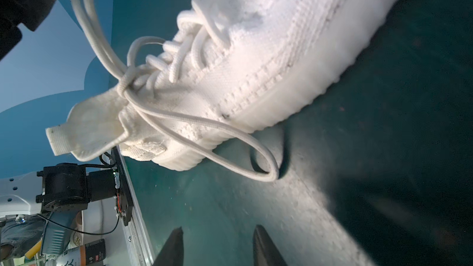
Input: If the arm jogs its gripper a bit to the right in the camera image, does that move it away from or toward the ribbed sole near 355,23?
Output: toward
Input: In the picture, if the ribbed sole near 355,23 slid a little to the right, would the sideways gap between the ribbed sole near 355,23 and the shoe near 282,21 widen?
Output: yes
